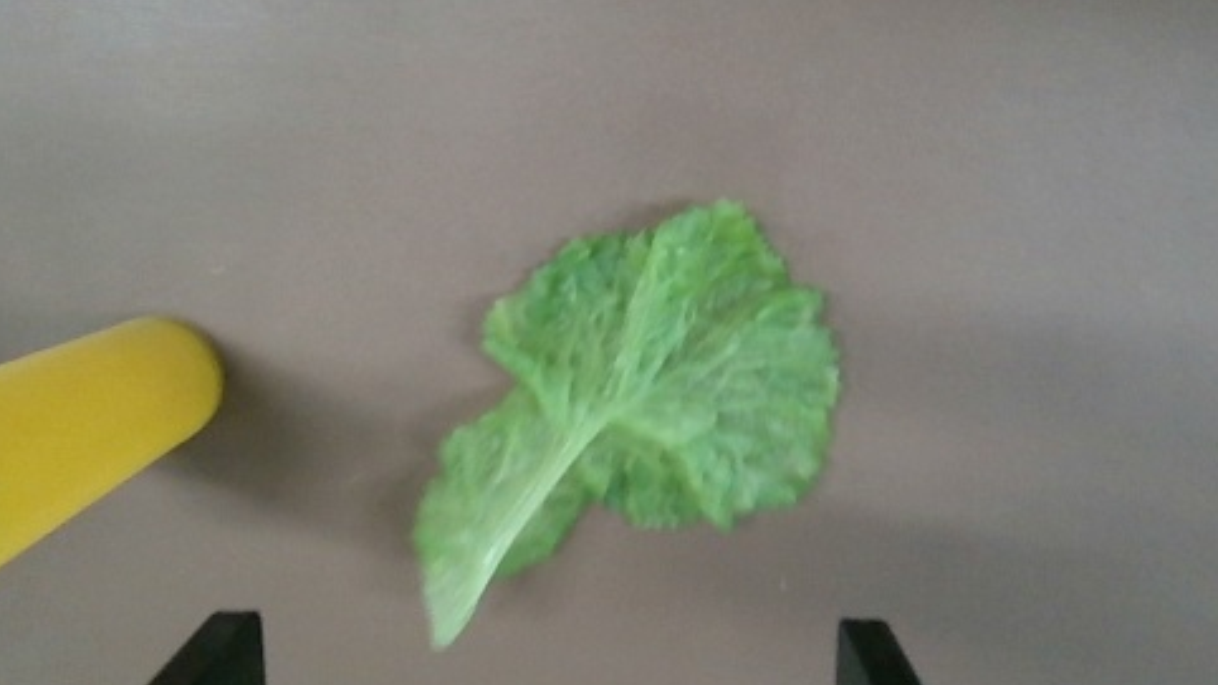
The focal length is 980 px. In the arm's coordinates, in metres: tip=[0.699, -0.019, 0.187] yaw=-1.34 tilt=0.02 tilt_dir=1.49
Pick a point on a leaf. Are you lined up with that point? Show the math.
Leaf: at (638, 403)
Spot straight below the gripper: (596, 407)
Error right in the image ~ 0.014 m
Error up in the image ~ 0.001 m
Image right, in the arm's axes = (cos(yaw), sin(yaw)) = (cos(-1.34), sin(-1.34)) = (0.229, -0.973)
Image up, in the arm's axes = (-sin(yaw), cos(yaw)) = (0.973, 0.229)
Move = error right * image right + error up * image up = 0.014 * (0.229, -0.973) + 0.001 * (0.973, 0.229) = (0.004, -0.013) m
Goal = tip + move = (0.699, -0.019) + (0.004, -0.013) = (0.703, -0.032) m
Distance to move = sqrt(0.004**2 + (-0.013)**2) = 0.014 m
Lined up (within 0.02 m)? 0.014 < 0.02, so yes
